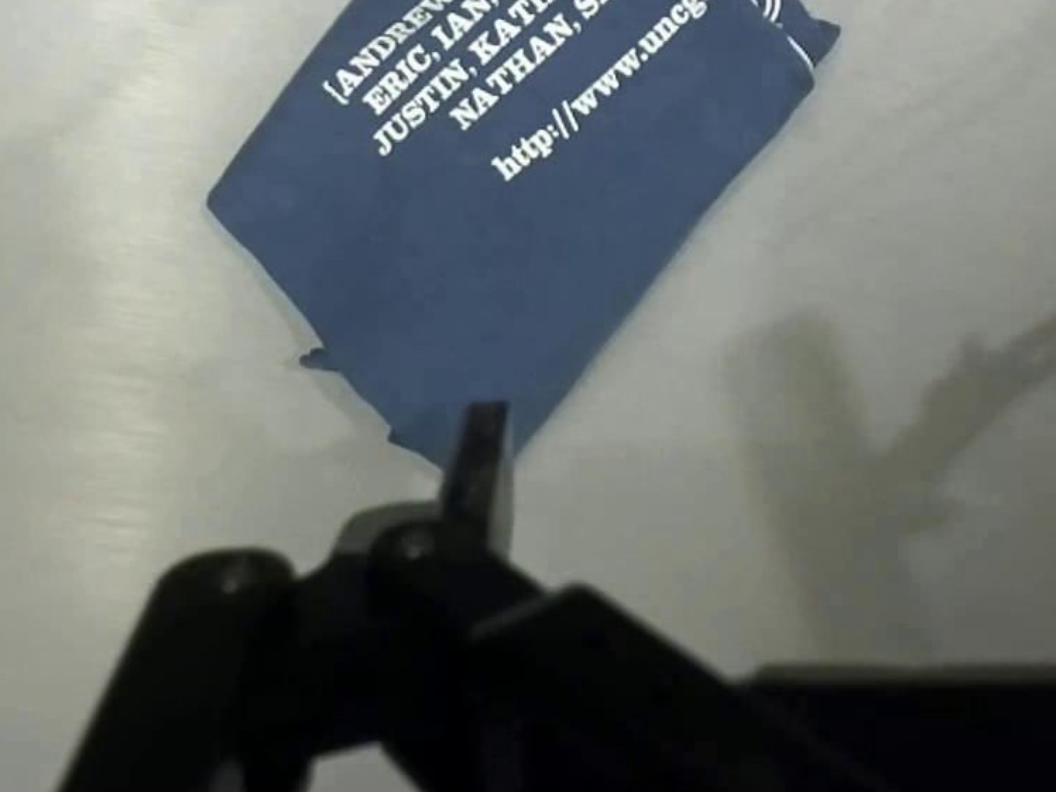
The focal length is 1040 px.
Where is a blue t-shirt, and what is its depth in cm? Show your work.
Location: (483, 259)
Edge pixels: (349, 4), (668, 261)
Apparent size = √((668 − 349)² + (261 − 4)²) = 410 px
Physical size ≈ 18.4 cm
Distance = focal length × physical size / apparent size = 1040 × 18.4 / 410 = 46.7 cm
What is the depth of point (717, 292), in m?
0.51
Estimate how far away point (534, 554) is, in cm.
55.0
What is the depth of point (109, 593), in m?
0.54
